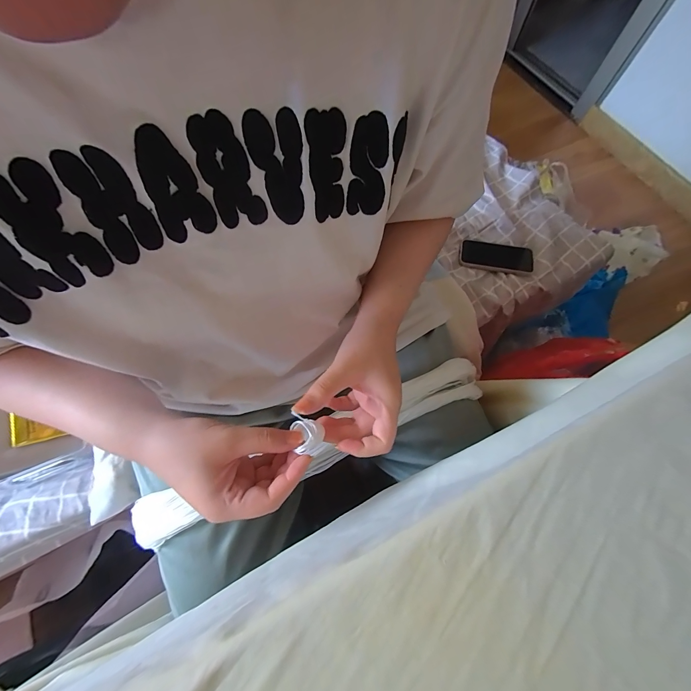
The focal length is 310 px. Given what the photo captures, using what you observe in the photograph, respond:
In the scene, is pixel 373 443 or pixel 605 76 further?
pixel 605 76

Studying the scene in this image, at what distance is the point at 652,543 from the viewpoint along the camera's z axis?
174 mm

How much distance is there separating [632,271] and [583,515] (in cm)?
119.7

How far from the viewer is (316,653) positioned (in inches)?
6.00

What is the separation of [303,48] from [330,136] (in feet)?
0.141

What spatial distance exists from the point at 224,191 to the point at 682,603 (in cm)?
35.3

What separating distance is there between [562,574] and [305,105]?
0.294 meters

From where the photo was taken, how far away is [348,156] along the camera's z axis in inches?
8.33

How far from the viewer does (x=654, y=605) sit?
0.538ft

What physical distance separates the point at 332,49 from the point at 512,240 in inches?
25.08

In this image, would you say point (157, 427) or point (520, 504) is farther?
point (157, 427)

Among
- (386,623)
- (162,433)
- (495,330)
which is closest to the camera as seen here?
(386,623)

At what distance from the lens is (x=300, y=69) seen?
16.7 centimetres

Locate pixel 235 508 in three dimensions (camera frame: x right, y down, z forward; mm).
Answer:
(-82, 121, 233)

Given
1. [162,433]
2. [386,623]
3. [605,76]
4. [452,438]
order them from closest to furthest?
1. [386,623]
2. [162,433]
3. [452,438]
4. [605,76]

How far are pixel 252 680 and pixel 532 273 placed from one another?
2.361 ft

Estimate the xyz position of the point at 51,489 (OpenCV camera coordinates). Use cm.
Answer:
(-44.5, 21.9, 47.7)

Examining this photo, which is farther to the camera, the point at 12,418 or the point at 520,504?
the point at 12,418

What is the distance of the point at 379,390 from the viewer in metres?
0.277

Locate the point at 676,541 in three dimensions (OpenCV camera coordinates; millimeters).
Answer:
(183, 108, 174)

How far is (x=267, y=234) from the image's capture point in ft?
0.777

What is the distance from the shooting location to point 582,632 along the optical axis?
0.519 ft

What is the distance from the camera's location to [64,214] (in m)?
0.181
